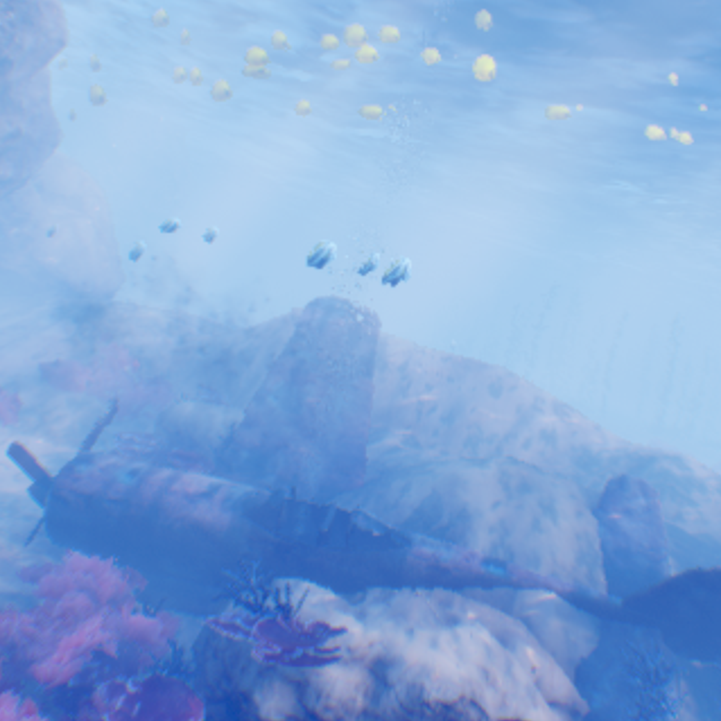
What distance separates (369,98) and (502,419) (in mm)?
20149

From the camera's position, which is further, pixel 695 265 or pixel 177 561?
pixel 695 265

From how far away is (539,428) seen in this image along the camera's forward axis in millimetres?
16464

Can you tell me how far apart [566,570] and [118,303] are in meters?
17.1

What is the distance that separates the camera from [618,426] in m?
45.2

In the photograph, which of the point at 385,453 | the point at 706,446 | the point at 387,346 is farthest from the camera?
the point at 706,446

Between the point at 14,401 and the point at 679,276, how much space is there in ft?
201

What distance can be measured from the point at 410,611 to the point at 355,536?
268 centimetres

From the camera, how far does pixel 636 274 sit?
72635mm

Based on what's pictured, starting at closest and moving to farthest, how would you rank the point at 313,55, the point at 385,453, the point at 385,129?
1. the point at 385,453
2. the point at 313,55
3. the point at 385,129

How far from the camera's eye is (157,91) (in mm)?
44010

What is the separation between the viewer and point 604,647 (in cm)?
1032

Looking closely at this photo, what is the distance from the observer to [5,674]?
8948mm

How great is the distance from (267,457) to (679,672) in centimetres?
742

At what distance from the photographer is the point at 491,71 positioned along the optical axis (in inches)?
647

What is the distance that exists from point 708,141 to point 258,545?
21849 mm

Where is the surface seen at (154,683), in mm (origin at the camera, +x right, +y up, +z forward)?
(-2052, -3212, 8567)

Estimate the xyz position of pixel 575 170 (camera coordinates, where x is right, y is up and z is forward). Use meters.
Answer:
(10.88, 9.56, 34.54)

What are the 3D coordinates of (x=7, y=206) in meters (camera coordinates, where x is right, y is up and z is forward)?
(-11.62, 5.29, 24.93)

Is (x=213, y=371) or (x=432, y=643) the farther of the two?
(x=213, y=371)

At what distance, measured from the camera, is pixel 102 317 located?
869 inches

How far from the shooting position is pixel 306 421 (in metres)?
14.6

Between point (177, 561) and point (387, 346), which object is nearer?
point (177, 561)
